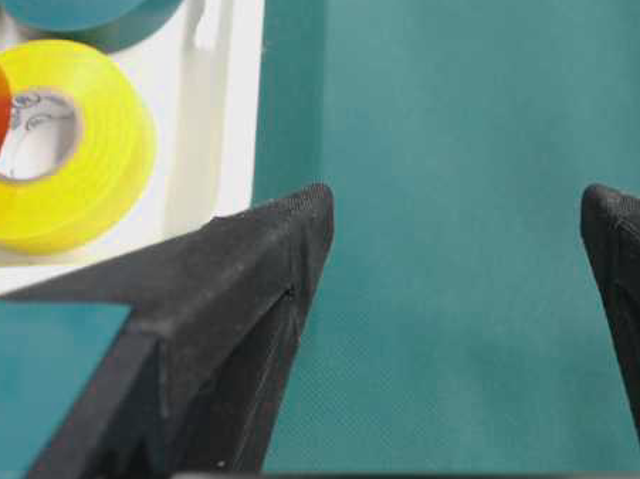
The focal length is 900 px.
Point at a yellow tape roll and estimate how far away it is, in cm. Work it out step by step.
Pixel: (73, 98)
Edge pixels: (60, 252), (82, 44)
Span in the image = √((82 - 60)² + (252 - 44)²) = 209 px
Actual span ≈ 7.3 cm
Depth = focal length × actual span / span in the image = 900 × 7.3 / 209 = 31.4 cm
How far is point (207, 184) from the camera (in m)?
0.32
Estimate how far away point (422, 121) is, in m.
0.32
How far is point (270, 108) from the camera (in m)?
0.33
